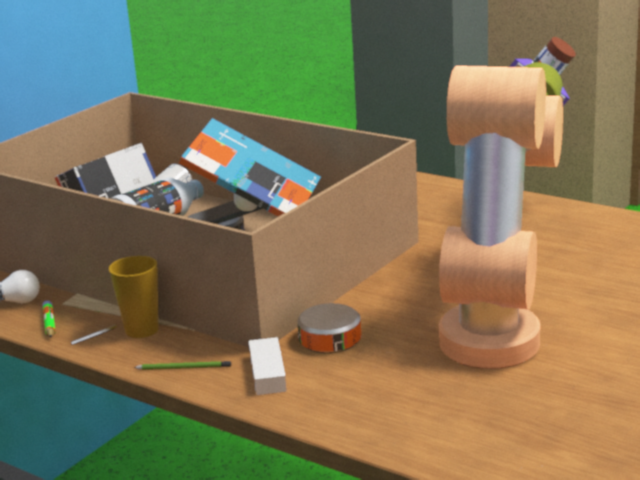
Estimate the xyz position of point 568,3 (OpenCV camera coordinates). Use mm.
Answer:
(674, -642, 3230)

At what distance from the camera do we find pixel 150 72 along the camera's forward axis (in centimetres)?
541.1

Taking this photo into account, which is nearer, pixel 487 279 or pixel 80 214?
pixel 487 279

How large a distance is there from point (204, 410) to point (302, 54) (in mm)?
4199

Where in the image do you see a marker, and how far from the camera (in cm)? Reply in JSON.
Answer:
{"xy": [48, 318], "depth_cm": 168.6}

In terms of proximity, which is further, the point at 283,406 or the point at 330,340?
the point at 330,340

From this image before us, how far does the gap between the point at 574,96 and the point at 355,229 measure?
5.826 feet

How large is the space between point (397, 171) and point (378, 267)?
14.7cm

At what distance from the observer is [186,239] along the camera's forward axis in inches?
62.77

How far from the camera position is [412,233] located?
1.857 meters

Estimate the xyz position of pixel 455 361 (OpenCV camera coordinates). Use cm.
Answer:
(17.4, 15.6, 153.2)

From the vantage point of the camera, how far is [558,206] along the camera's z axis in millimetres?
1975

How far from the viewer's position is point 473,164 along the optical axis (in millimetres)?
1480

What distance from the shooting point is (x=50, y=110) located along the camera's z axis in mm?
2327

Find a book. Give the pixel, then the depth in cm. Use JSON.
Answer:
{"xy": [249, 169], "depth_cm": 180.8}

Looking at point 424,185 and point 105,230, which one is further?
point 424,185

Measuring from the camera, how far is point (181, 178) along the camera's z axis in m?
1.950

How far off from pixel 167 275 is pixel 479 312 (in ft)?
1.433

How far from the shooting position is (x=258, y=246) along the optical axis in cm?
153.5
